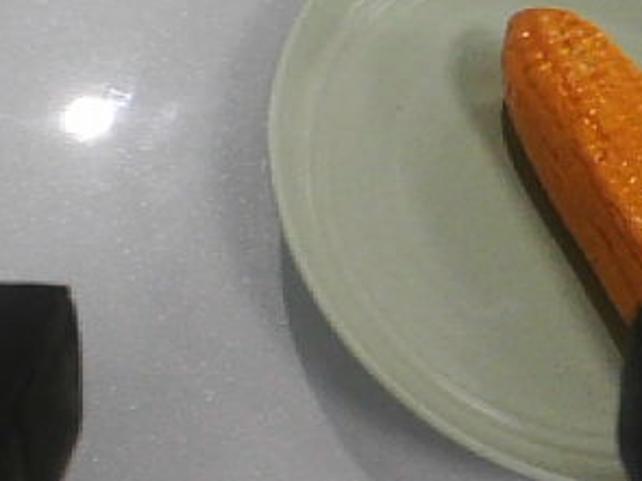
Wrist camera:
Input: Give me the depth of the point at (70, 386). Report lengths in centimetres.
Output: about 10.9 centimetres
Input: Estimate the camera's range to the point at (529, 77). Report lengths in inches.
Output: about 11.8 inches
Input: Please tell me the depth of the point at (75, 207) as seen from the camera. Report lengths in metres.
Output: about 0.316 metres
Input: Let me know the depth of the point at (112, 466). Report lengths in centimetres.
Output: about 28.9 centimetres
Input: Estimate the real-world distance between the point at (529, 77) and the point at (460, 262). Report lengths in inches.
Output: about 2.3 inches
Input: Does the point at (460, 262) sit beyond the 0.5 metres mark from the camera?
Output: no
